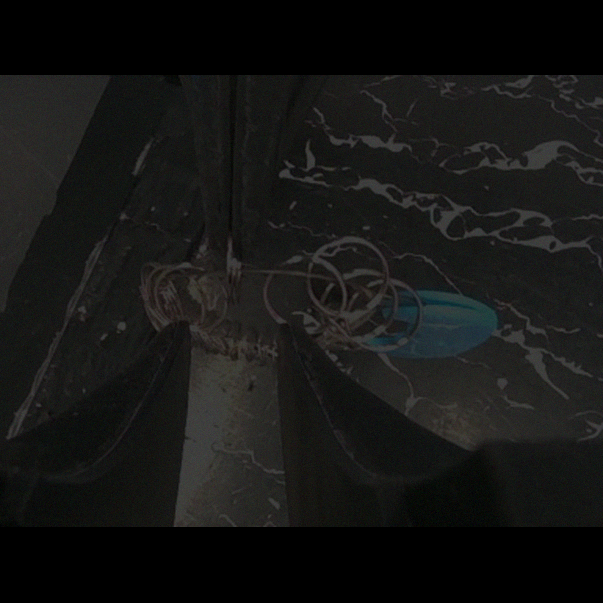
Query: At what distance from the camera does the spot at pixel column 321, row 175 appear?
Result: Roughly 17.4 inches.
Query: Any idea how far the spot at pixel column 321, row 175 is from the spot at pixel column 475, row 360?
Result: It comes to 6.4 inches.
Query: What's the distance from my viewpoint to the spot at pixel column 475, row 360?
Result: Looks like 16.2 inches.
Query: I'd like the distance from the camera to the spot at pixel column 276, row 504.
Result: That's 15.9 inches.
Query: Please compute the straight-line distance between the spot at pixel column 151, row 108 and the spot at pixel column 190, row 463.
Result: Around 10.5 inches, point to point.
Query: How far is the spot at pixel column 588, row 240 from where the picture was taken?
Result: About 16.5 inches.
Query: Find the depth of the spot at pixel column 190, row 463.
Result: It's 16.3 inches away.
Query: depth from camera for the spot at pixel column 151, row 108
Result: It's roughly 18.2 inches from the lens.
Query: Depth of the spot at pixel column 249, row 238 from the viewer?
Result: Depth: 5.9 inches.
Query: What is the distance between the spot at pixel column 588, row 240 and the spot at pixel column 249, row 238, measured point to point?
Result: About 13.2 inches.
